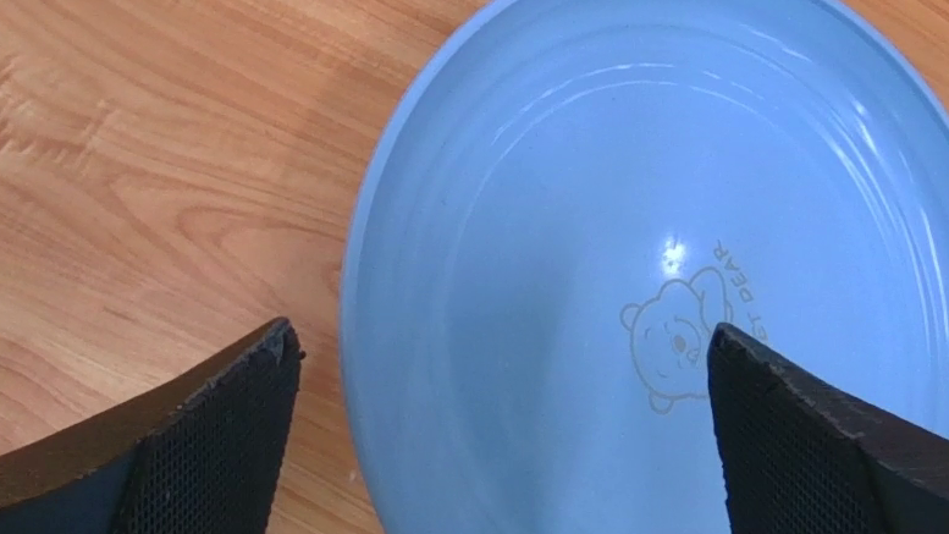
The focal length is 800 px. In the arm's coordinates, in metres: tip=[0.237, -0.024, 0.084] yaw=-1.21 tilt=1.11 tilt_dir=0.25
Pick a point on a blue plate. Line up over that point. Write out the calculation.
Blue plate: at (671, 163)
Spot straight below the gripper: (454, 363)
Offset right in the image ≈ 0.062 m
Offset up in the image ≈ 0.060 m
Image right, in the arm's axes = (cos(yaw), sin(yaw)) = (cos(-1.21), sin(-1.21)) = (0.353, -0.936)
Image up, in the arm's axes = (-sin(yaw), cos(yaw)) = (0.936, 0.353)
Move = offset right × image right + offset up × image up = 0.062 × (0.353, -0.936) + 0.060 × (0.936, 0.353) = (0.078, -0.037) m
New position = tip + move = (0.237, -0.024) + (0.078, -0.037) = (0.315, -0.061) m
Length of the move = √(0.078² + (-0.037)²) = 0.086 m
Already lined up (within 0.02 m)? 0.086 ≥ 0.02, so no
